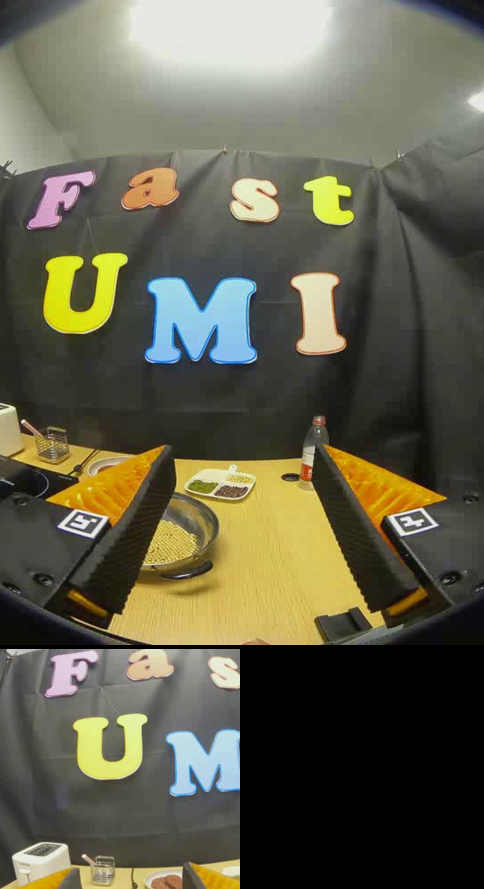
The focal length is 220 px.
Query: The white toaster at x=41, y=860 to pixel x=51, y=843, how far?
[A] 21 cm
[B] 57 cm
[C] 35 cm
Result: A
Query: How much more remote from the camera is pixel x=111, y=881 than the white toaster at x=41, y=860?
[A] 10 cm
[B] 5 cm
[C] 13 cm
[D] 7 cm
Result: C
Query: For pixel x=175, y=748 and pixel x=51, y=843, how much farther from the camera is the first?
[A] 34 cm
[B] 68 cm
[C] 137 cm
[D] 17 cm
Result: D
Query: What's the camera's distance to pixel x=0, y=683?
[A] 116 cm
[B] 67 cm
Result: A
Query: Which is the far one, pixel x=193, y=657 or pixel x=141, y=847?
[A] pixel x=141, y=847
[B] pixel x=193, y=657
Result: B
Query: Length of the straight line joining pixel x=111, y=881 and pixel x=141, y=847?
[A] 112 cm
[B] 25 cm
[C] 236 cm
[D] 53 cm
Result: B
